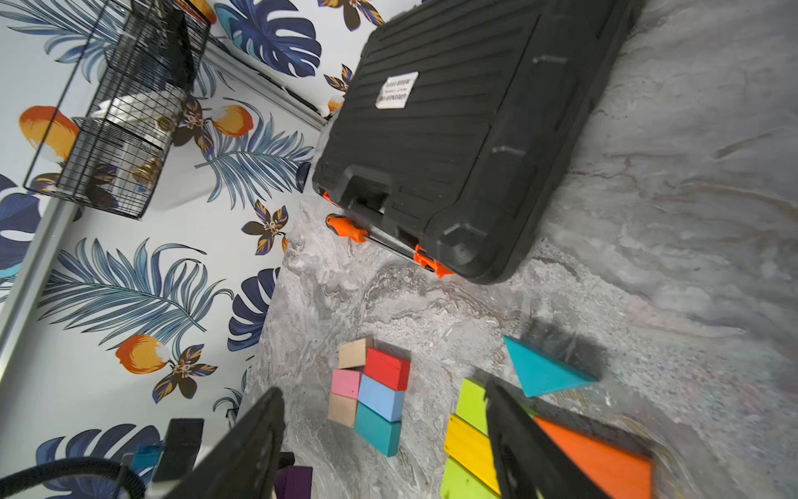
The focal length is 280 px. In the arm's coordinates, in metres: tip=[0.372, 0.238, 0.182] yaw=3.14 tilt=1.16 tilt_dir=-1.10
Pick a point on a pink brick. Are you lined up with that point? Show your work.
Pink brick: pixel (345, 378)
Spot straight below the gripper: (562, 405)
Gap right in the image ≈ -0.251 m
Gap up in the image ≈ 0.029 m
Image right, in the arm's axes = (cos(yaw), sin(yaw)) = (cos(3.14), sin(3.14)) = (-1.000, 0.002)
Image up, in the arm's axes = (-sin(yaw), cos(yaw)) = (-0.002, -1.000)
Move = gap right * image right + gap up * image up = -0.251 * (-1.000, 0.002) + 0.029 * (-0.002, -1.000) = (0.251, -0.030) m
New position = tip + move = (0.372, 0.238) + (0.251, -0.030) = (0.623, 0.208) m
Length of the move = sqrt(0.251^2 + (-0.030)^2) = 0.253 m
Lined up (within 0.02 m)? 0.253 >= 0.02, so no
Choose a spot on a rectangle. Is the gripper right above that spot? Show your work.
Rectangle: pixel (383, 399)
Spot straight below the gripper: (562, 405)
Gap right in the image ≈ -0.176 m
Gap up in the image ≈ 0.005 m
Image right, in the arm's axes = (cos(yaw), sin(yaw)) = (cos(3.14), sin(3.14)) = (-1.000, 0.002)
Image up, in the arm's axes = (-sin(yaw), cos(yaw)) = (-0.002, -1.000)
Move = gap right * image right + gap up * image up = -0.176 * (-1.000, 0.002) + 0.005 * (-0.002, -1.000) = (0.176, -0.005) m
New position = tip + move = (0.372, 0.238) + (0.176, -0.005) = (0.548, 0.233) m
Length of the move = sqrt(0.176^2 + (-0.005)^2) = 0.176 m
Lined up (within 0.02 m)? 0.176 >= 0.02, so no
